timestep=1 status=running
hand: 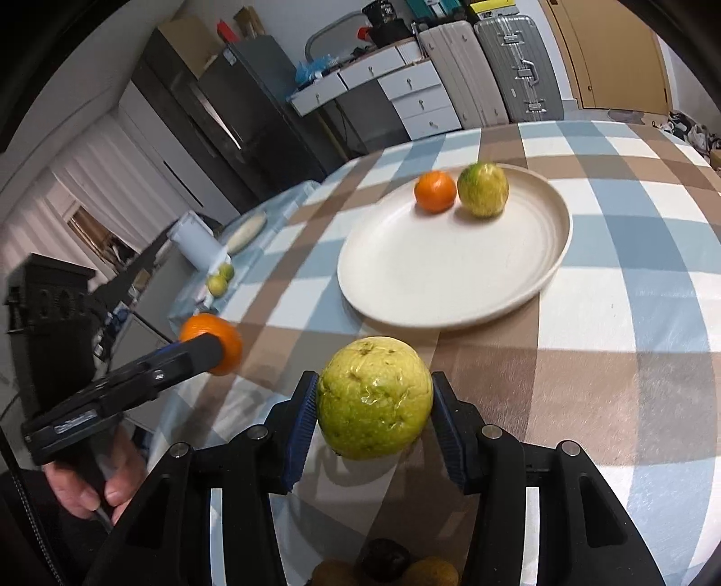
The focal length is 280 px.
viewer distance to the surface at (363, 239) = 26.6 cm
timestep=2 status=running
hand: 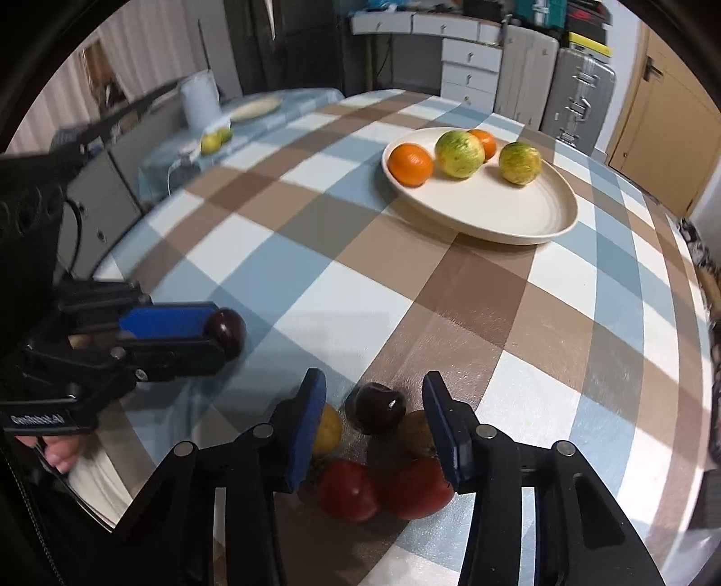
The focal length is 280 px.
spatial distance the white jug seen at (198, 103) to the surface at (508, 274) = 114.6 cm
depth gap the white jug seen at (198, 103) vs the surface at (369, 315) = 47.0 cm
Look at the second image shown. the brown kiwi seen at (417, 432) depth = 11.7 cm
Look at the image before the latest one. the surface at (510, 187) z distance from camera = 22.1 cm
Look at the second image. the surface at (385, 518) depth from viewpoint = 11.2 cm
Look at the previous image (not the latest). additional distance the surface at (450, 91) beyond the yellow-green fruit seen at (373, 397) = 109.8 cm
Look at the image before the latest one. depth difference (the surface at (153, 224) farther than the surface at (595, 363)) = 236.5 cm
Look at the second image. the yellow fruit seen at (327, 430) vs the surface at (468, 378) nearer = the yellow fruit seen at (327, 430)
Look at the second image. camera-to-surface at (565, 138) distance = 109.8 cm
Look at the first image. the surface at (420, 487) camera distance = 12.5 cm
